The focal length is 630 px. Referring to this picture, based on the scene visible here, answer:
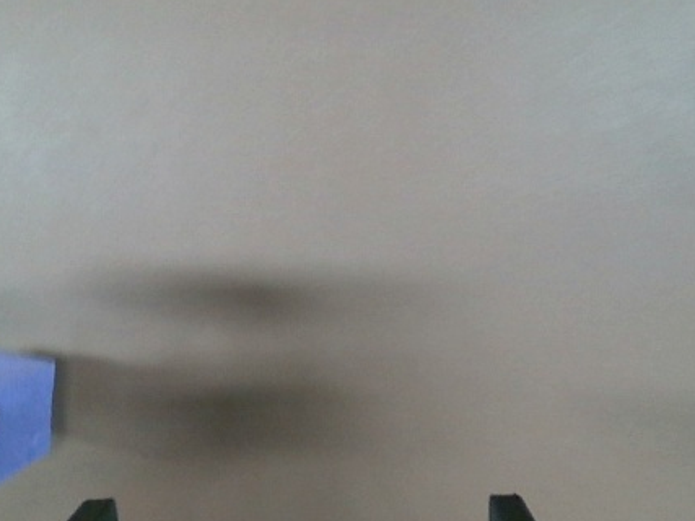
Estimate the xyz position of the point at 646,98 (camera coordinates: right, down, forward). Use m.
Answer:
(0.159, -0.086, 0.334)

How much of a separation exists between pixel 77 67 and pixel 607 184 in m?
0.322

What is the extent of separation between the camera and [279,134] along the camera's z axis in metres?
0.372

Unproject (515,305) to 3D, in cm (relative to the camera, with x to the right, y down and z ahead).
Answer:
(9.6, 2.6, 36.0)

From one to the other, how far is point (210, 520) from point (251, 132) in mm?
252

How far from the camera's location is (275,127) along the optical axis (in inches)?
14.65

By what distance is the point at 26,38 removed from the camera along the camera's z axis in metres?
0.393

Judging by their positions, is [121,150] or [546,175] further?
[121,150]

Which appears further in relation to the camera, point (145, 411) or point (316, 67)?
point (145, 411)

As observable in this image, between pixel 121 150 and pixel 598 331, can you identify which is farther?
pixel 121 150

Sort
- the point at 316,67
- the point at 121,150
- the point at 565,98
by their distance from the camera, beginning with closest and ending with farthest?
the point at 565,98
the point at 316,67
the point at 121,150

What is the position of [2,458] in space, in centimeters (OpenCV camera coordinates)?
(-20.2, 11.6, 36.2)

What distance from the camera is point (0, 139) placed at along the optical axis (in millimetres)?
405

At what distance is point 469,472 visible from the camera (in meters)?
0.377

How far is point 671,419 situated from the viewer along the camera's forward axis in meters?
0.352

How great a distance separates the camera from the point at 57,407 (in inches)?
16.59

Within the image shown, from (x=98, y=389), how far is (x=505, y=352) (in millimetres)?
263

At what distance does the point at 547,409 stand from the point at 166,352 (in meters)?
0.237

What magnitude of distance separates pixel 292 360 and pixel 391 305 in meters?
0.071

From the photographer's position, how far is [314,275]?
379 mm

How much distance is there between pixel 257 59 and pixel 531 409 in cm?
25.9

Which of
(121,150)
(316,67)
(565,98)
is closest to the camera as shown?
(565,98)

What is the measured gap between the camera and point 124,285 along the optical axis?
0.402 m
